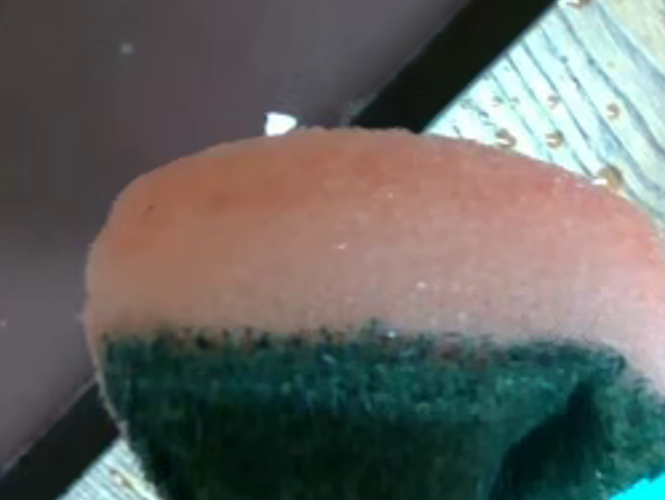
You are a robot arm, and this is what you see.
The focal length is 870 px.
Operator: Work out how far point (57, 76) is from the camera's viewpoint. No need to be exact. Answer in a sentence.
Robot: The range from the camera to point (57, 76) is 9 inches.
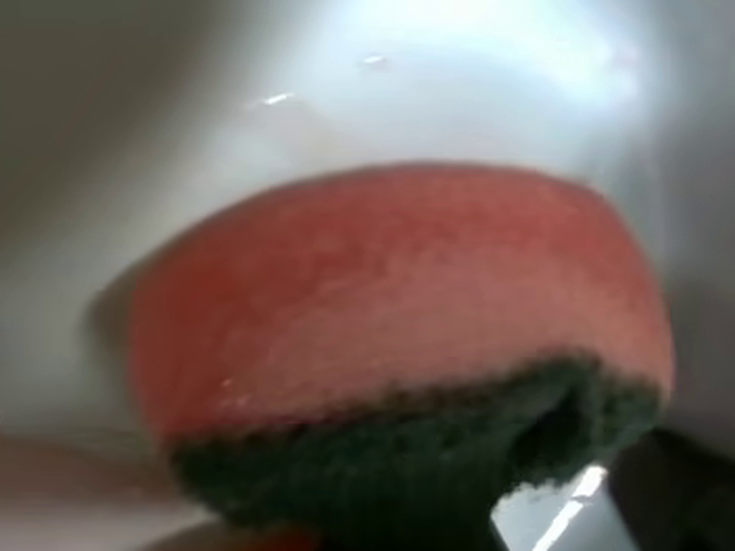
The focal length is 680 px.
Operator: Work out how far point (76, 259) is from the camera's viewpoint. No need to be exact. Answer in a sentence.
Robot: The range from the camera to point (76, 259) is 3 inches.
